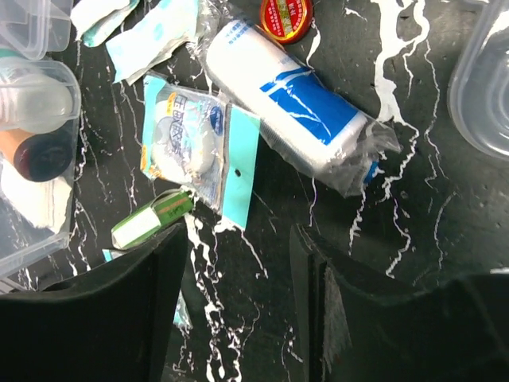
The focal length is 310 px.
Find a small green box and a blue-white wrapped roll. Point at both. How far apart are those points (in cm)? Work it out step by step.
Small green box: at (151, 223), depth ≈ 20.7 cm
Blue-white wrapped roll: at (286, 103), depth ≈ 13.9 cm
Difference in the image plane ≈ 10.2 cm
Depth difference = 20.7 - 13.9 = 6.8 cm
Total distance = sqrt(difference in the image plane^2 + depth difference^2) = sqrt(10.2^2 + 6.8^2) = 12.3 cm
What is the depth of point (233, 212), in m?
0.199
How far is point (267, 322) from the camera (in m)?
0.235
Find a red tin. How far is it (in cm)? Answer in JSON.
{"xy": [286, 14], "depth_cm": 14.8}
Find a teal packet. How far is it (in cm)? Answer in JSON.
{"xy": [191, 147], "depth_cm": 19.1}
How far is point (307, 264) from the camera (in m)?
0.104
